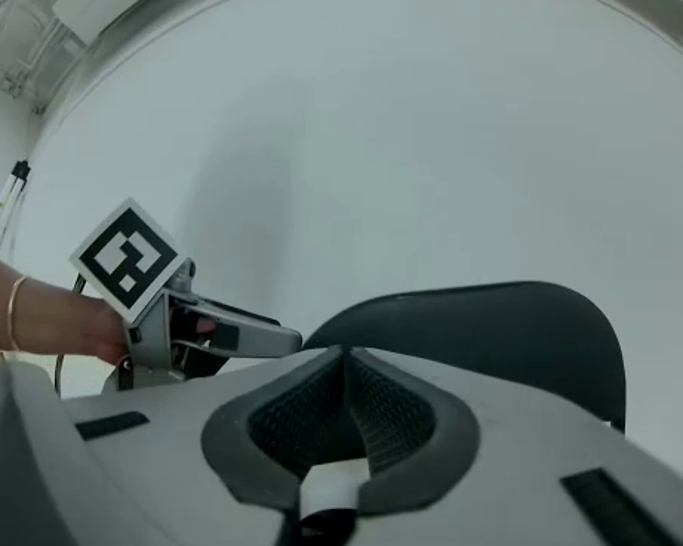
The camera's distance to the surface at (307, 262) comes out to 0.274 m.
The surface at (368, 169) sits 0.267 m from the camera.
From where the picture was taken, the surface at (335, 228) is about 0.270 m away.
From where the picture was taken, the surface at (397, 117) is about 0.263 m away.
The camera's distance to the surface at (400, 233) comes out to 0.256 m.
